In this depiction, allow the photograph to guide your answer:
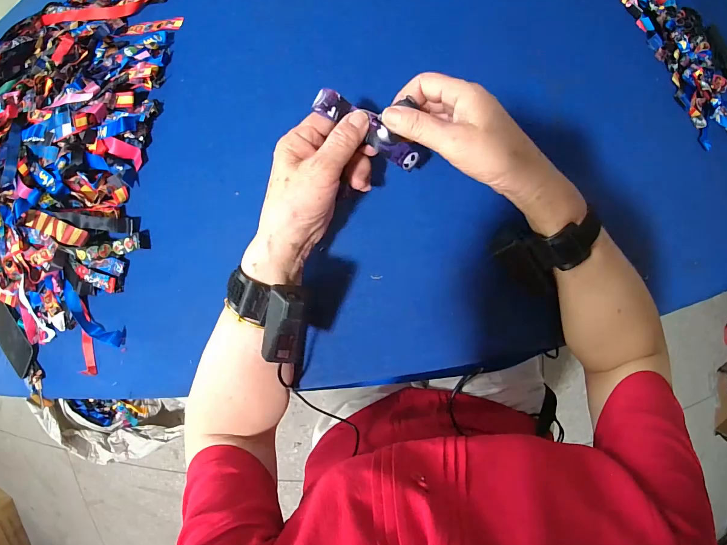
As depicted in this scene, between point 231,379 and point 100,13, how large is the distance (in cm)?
60.1

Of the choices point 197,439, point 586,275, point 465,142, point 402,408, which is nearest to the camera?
point 465,142

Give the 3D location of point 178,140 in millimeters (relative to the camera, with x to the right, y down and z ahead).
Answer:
(-217, -162, 389)

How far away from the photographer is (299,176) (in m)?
0.273

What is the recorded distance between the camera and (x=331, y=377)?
1.226 ft

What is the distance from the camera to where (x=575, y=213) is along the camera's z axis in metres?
0.255

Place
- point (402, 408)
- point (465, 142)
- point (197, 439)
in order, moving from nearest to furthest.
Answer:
point (465, 142) < point (197, 439) < point (402, 408)

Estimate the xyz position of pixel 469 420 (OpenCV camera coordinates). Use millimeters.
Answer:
(130, 173, 405)

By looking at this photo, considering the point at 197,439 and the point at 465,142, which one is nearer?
the point at 465,142

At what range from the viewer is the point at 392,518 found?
0.727 ft

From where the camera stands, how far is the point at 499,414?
16.30 inches

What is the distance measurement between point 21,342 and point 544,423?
0.782m

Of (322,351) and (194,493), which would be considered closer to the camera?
(194,493)

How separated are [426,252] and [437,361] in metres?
0.114

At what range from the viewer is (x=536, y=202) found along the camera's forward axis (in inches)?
10.24

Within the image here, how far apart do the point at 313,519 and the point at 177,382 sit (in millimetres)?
248

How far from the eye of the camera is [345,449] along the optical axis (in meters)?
0.425

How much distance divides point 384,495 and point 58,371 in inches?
19.70

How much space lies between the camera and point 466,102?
25.4cm

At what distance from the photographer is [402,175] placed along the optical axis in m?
0.363

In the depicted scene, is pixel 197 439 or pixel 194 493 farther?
pixel 197 439

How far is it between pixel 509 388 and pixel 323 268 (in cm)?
27.7

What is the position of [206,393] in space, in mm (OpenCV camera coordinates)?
(-147, 116, 318)
